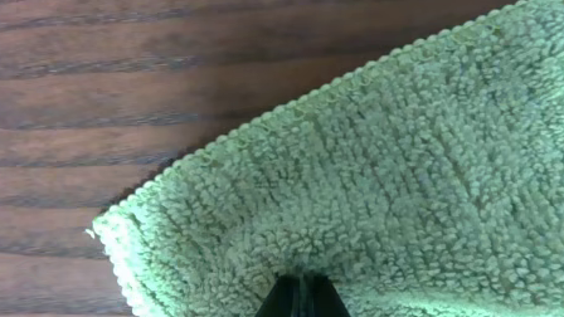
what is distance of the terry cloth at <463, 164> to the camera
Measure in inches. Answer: Around 3.4in
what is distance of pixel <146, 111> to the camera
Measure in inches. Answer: Around 3.8in
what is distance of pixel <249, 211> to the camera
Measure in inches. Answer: Around 3.7in
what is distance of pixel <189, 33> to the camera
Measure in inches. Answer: Around 3.7in
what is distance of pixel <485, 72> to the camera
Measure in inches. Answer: Around 3.3in
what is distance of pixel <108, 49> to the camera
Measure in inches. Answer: Around 3.8in
